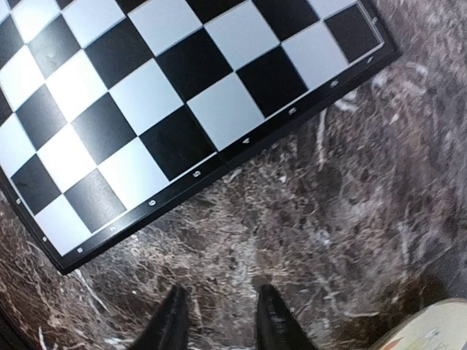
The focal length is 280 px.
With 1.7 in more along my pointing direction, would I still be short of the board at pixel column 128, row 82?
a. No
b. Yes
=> b.
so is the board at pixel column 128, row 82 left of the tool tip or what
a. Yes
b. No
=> a.
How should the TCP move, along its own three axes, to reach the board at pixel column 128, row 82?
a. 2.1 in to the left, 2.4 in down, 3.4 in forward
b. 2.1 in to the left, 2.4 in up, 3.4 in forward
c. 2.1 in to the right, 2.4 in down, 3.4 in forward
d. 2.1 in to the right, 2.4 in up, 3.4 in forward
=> b.
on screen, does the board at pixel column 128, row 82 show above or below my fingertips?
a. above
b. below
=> a.
